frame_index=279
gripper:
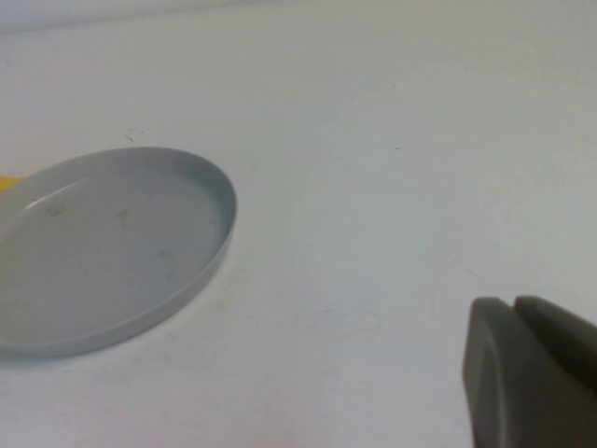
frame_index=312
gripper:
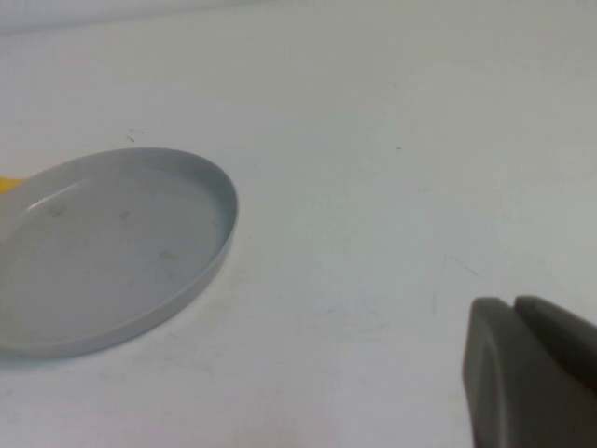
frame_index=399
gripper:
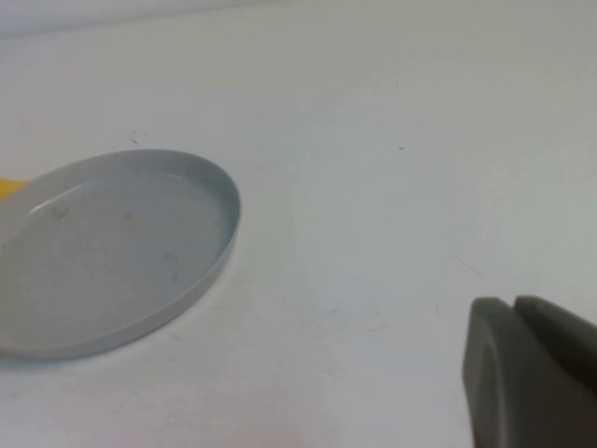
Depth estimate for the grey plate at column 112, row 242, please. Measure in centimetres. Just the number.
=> 37.5
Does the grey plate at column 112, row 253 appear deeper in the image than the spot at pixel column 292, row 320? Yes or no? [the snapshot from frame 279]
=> yes
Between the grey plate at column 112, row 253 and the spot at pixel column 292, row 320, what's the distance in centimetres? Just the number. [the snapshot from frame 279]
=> 13.2
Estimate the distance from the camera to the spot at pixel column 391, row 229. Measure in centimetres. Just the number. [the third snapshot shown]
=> 35.6
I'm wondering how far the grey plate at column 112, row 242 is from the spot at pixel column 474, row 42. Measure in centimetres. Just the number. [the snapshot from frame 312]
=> 38.5
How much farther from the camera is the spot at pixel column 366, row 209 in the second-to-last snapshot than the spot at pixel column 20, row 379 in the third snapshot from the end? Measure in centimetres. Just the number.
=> 7.5
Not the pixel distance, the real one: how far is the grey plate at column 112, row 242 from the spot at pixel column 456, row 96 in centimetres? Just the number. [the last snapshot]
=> 29.5
